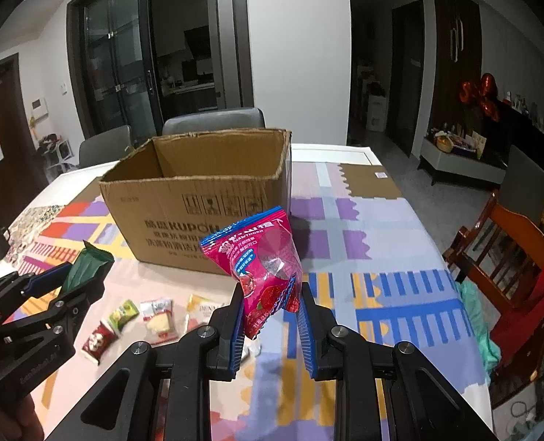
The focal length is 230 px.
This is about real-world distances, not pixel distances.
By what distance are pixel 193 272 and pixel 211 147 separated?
19.2 cm

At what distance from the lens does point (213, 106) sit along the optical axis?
314.1 centimetres

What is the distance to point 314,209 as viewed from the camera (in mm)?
409

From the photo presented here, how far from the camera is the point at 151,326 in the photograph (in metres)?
0.228

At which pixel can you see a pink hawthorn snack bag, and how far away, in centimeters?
[261,262], 10.6 centimeters

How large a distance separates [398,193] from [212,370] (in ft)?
1.626

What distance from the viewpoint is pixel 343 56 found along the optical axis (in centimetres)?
103.7

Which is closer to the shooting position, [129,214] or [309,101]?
[129,214]

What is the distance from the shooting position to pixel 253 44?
104.0 cm

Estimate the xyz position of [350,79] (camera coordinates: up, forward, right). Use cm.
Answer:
(86.8, 112.8, 47.9)

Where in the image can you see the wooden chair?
(507, 247)

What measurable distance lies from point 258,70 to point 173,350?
1.446m

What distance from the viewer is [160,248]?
0.284m

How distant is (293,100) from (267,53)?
1.143ft

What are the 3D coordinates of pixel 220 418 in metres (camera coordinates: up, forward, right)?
(-0.196, 0.155, -0.051)

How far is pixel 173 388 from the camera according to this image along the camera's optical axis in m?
0.045

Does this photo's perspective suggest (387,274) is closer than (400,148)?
Yes

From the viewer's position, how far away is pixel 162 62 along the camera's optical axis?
2.814m

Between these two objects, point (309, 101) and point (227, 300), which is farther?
point (309, 101)
